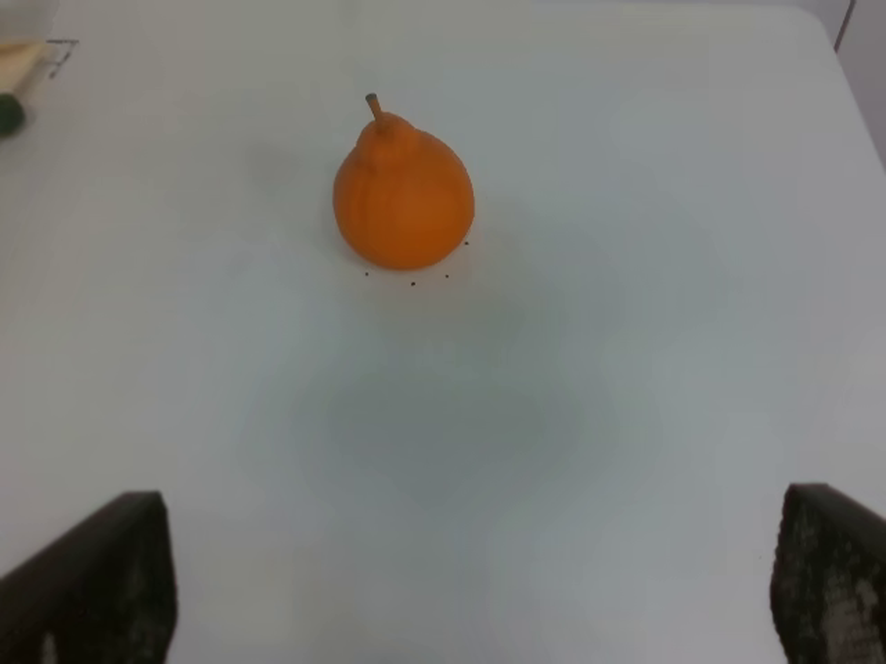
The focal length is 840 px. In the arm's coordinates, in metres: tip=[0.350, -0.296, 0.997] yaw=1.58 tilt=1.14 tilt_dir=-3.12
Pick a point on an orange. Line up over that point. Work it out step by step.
Orange: at (403, 194)
Where the gripper would land: below the image
Offset right in the image ≈ -0.018 m
Offset up in the image ≈ 0.303 m
Image right, in the arm's axes = (cos(yaw), sin(yaw)) = (cos(1.58), sin(1.58)) = (-0.009, 1.000)
Image up, in the arm's axes = (-sin(yaw), cos(yaw)) = (-1.000, -0.009)
Move = offset right × image right + offset up × image up = -0.018 × (-0.009, 1.000) + 0.303 × (-1.000, -0.009) = (-0.303, -0.021) m
Target = tip + move = (0.350, -0.296) + (-0.303, -0.021) = (0.047, -0.317) m
Length of the move = √((-0.303)² + (-0.021)²) = 0.304 m
Lined up before moving (within 0.02 m)? 0.304 ≥ 0.02, so no
